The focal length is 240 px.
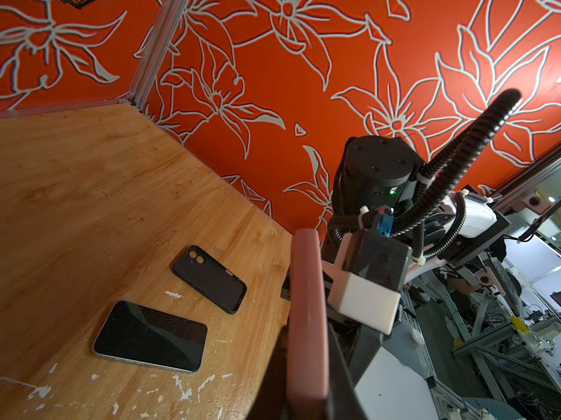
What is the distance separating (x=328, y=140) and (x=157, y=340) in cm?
60.9

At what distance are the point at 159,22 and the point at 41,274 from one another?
24.50 inches

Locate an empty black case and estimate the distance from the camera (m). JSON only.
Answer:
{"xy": [210, 278], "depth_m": 0.503}

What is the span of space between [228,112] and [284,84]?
0.194 metres

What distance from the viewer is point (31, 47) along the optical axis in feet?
1.493

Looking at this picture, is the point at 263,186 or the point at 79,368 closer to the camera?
the point at 79,368

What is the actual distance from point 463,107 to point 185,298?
0.798 meters

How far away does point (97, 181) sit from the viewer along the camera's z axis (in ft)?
1.616

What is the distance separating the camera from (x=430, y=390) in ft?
2.458

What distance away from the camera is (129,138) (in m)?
0.618

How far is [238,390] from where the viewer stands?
0.408 m

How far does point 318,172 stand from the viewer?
2.502 feet

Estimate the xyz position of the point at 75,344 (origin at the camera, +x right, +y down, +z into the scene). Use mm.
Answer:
(-260, 161, 330)

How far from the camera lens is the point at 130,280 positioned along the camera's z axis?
1.365 ft

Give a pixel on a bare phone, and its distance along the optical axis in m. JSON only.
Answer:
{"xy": [150, 336], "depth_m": 0.377}

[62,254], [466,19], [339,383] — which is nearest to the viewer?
[339,383]

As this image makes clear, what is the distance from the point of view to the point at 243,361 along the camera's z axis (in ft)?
1.455

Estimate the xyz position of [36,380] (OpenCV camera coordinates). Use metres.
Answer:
(-0.270, 0.178, 0.293)

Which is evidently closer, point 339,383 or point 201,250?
point 339,383
